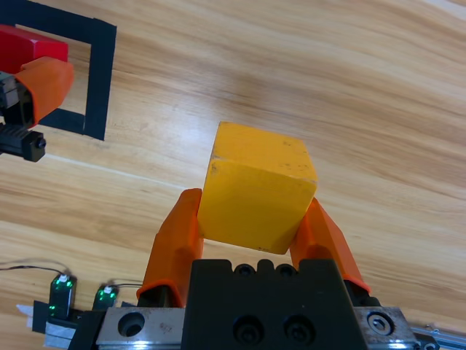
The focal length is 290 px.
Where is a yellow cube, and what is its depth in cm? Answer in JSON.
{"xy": [261, 184], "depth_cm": 11.1}
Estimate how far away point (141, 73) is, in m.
0.250
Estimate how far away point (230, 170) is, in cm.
10.9
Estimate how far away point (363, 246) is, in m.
0.324
